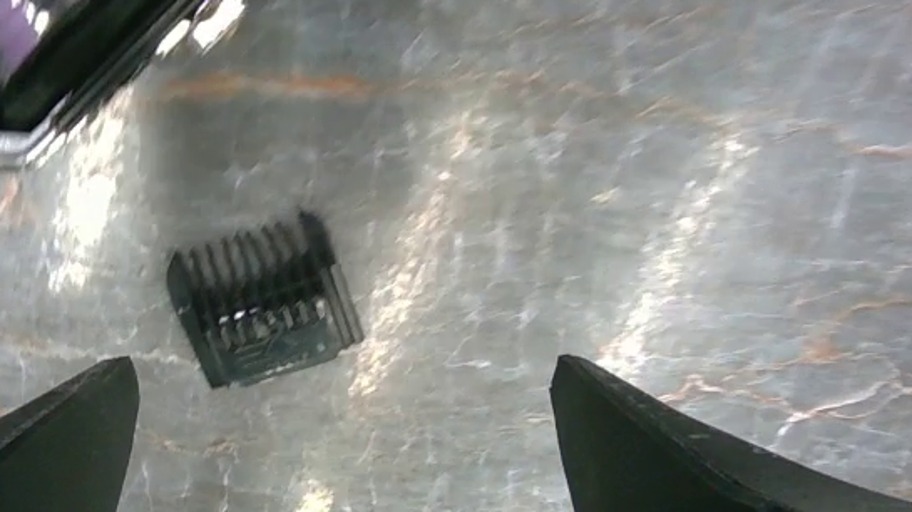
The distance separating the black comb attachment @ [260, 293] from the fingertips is 0.07 meters.
